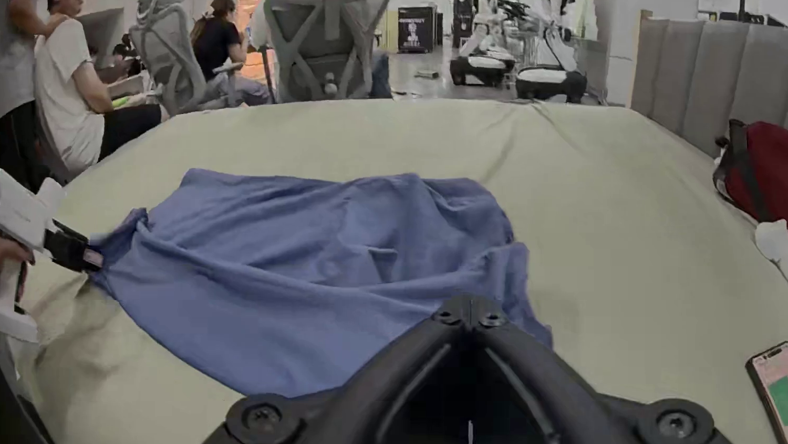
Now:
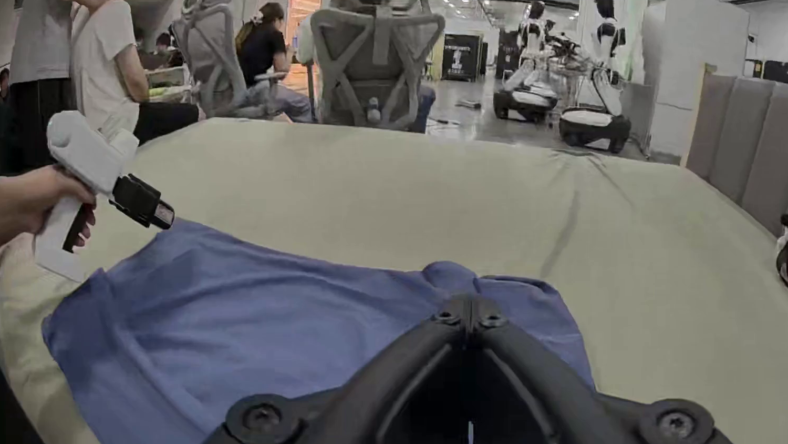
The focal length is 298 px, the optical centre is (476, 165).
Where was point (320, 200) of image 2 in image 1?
[285, 161]
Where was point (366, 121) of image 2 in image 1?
[324, 94]
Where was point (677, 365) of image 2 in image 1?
[603, 259]
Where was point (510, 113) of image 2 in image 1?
[467, 79]
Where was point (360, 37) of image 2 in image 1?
[311, 16]
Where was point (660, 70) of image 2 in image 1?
[612, 25]
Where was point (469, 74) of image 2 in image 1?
[425, 46]
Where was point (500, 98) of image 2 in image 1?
[456, 64]
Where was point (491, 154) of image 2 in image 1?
[441, 109]
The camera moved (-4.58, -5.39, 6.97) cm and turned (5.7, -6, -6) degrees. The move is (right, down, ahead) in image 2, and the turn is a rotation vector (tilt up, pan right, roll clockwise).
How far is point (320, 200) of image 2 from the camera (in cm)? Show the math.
Same point in image 1: (285, 161)
Lens distortion: too large to triangulate
Depth by eye ≈ 49.9 cm
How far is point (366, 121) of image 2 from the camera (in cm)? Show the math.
Same point in image 1: (324, 94)
Lens distortion: too large to triangulate
Depth by eye ≈ 121.2 cm
